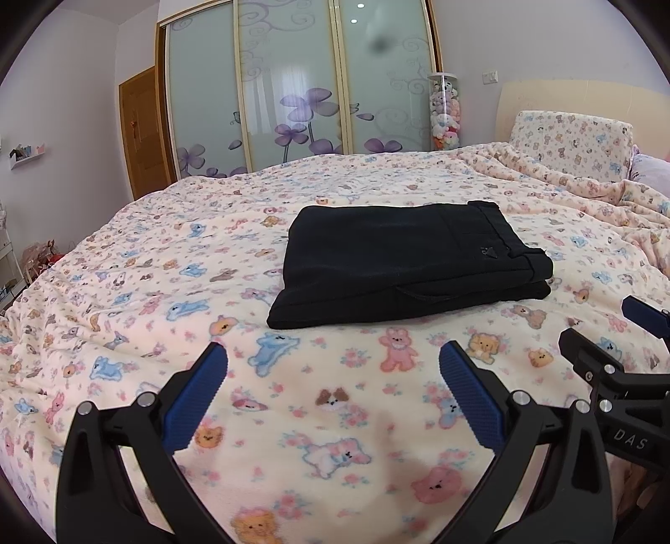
Which has the larger depth value, the spot at pixel (x=473, y=81) or the spot at pixel (x=185, y=167)?
the spot at pixel (x=185, y=167)
What is the depth value of the spot at pixel (x=434, y=105)? Give it in m.
1.661 metres
Is the spot at pixel (x=172, y=313) more distant from the camera than 0.2 metres?
yes
depth of the spot at pixel (x=426, y=357)
Give it in m.
0.185 metres
At what distance from the camera does the spot at pixel (x=366, y=478) appear? Give it in m.
0.106 metres
